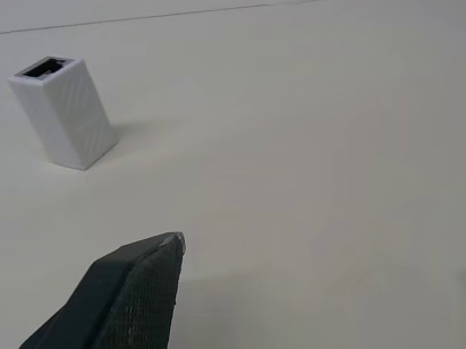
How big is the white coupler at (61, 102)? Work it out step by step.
True span ≈ 3.8 cm
Edge pixels: (39, 60), (93, 162)
Span in pixels = √((93 - 39)² + (162 - 60)²) = 115 px
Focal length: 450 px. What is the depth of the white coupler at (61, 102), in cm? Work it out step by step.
Depth = focal length · true span / span in pixels = 450 · 3.8 / 115 = 14.9 cm
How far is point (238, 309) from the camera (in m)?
0.11
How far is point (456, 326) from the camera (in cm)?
10.6
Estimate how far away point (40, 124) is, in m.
0.15
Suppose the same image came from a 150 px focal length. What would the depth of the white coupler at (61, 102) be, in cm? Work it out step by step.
Depth = focal length · true span / span in pixels = 150 · 3.8 / 115 = 5.0 cm
